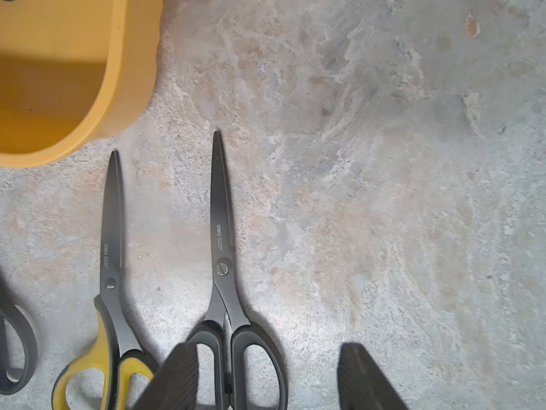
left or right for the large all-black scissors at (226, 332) left
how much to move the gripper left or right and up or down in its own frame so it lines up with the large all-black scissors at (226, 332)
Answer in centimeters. 2.6 to the left; 9.4 down
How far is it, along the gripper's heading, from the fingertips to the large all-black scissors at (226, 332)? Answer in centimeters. 8.3
